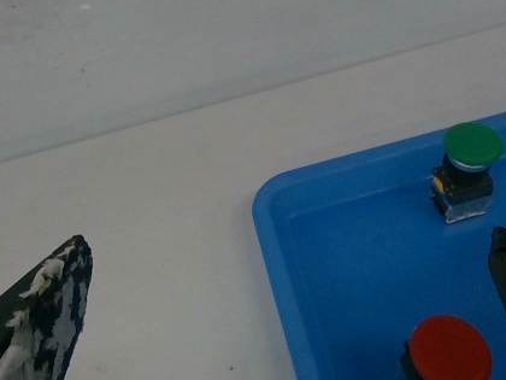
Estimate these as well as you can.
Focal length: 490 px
Is the green button seen at [472, 144]'s width bigger than 0.016 m? Return a boolean. Answer: True
the green button seen at [472, 144] or the red button seen at [448, 349] nearer to camera Answer: The red button
